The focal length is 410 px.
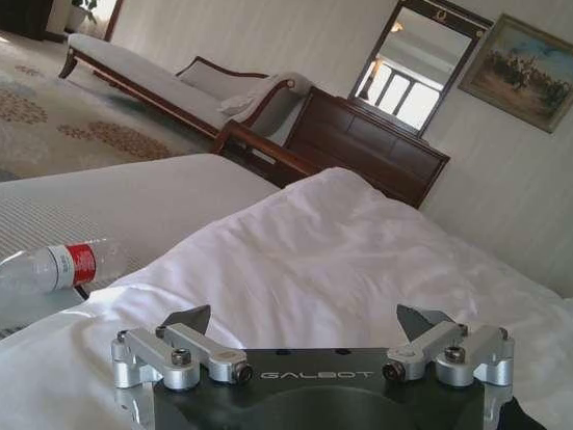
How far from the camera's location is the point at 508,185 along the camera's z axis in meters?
3.378

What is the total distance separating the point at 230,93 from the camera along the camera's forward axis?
11.948 feet

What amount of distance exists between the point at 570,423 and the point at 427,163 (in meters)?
2.649

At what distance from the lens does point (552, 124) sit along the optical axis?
3208 millimetres

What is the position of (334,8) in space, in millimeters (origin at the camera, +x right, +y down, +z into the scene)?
(401, -1733, 3446)

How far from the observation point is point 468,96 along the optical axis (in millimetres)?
3322

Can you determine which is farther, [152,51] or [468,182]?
[152,51]

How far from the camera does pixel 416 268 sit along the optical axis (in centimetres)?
90.9

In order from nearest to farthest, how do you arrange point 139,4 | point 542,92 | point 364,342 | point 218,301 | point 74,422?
point 74,422
point 218,301
point 364,342
point 542,92
point 139,4

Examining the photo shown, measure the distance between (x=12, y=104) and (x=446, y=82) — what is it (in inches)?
121.13

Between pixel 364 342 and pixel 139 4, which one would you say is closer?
pixel 364 342

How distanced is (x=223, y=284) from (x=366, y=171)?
2.872m

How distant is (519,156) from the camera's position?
10.880ft

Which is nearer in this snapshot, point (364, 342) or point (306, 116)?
point (364, 342)

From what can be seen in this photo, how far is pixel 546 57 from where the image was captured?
3.131 metres

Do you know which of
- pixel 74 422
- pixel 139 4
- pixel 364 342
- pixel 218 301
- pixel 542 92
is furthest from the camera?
pixel 139 4

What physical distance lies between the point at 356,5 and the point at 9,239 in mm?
3431

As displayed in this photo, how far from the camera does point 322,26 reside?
3.492 m

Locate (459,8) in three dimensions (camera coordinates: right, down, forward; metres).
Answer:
(1.330, -1.592, 3.165)

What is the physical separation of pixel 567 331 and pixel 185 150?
8.913 feet

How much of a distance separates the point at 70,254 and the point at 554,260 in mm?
3801

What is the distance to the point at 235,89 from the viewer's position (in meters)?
3.635

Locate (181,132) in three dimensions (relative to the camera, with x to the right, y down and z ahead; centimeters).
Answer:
(-91.0, -71.6, 355.3)
